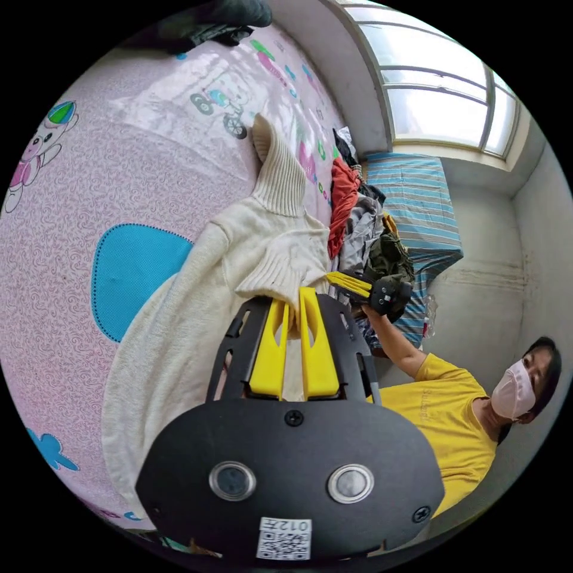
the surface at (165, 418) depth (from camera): 17.1cm.
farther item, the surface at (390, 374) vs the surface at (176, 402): The surface at (390, 374).
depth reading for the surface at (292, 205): 40.5cm.
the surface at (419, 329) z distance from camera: 156.0cm.
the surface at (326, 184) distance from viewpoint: 72.2cm.
